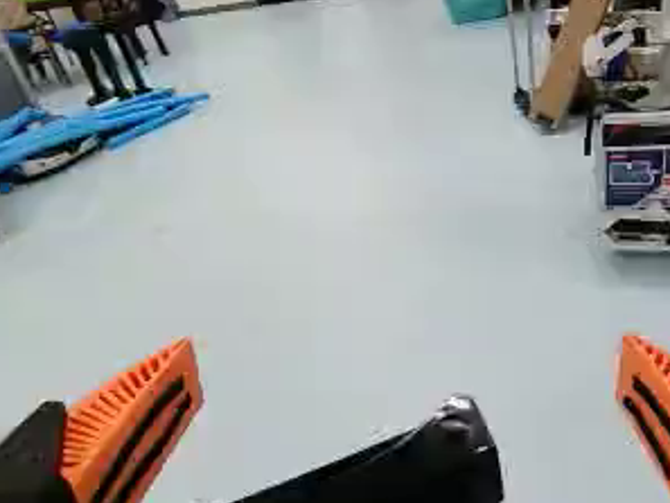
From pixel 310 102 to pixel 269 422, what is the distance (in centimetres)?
246.6

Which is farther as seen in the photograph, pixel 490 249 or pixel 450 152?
pixel 450 152

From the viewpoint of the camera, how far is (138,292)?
1.996 metres

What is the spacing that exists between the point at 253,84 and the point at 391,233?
261.5 cm

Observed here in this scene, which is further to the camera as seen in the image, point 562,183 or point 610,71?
point 562,183

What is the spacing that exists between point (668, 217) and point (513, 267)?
44.2cm

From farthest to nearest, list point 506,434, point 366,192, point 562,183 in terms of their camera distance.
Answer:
point 366,192, point 562,183, point 506,434

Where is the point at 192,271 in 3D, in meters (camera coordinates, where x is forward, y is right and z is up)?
(2.009, -0.496, -0.069)

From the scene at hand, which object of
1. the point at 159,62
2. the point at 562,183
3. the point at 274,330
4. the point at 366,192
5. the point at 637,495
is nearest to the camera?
the point at 637,495

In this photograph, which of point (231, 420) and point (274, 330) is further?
point (274, 330)

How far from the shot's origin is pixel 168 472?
4.239 ft

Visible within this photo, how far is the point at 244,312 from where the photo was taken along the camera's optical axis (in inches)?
68.05

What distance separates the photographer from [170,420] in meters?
0.172

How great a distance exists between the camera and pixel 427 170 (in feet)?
7.322

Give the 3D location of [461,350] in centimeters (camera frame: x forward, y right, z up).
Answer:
(133.9, 32.0, -25.0)

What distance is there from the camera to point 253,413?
1361 mm

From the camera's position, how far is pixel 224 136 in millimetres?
3228

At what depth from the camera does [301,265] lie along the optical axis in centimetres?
186.1

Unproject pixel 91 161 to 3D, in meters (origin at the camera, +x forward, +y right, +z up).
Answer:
(3.399, -1.425, 0.542)

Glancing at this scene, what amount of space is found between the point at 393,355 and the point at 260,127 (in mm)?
2128

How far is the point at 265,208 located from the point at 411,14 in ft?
11.789

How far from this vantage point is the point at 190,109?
12.537 feet

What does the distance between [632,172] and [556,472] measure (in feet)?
2.527
